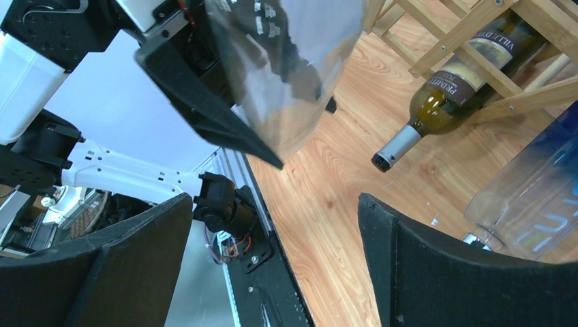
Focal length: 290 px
If a person carried the wine rack near x=551, y=15 to the dark green wine bottle near x=454, y=93, would they be moving it farther from the camera or closer to the camera? farther
Does the wine rack near x=551, y=15 sit left of your fingertips? True or false? false
Tell me: left or right, which way does the dark green wine bottle near x=454, y=93 have to move in this photo to be in line with the gripper? left
Relative to the photo, should the wine rack near x=551, y=15 be pushed down or up so it arrives at the dark green wine bottle near x=454, y=93? down
